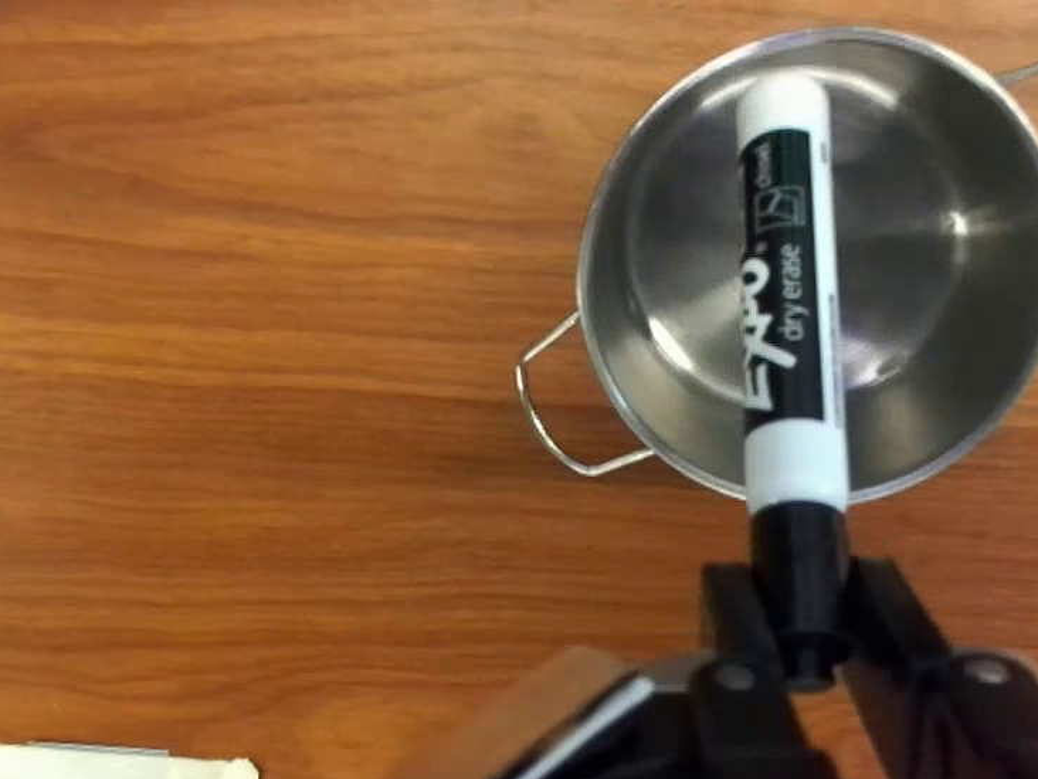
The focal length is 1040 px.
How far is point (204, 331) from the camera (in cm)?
29.0
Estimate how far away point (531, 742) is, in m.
0.112
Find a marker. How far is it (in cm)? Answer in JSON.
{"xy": [793, 385], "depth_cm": 17.7}
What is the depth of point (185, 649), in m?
0.329
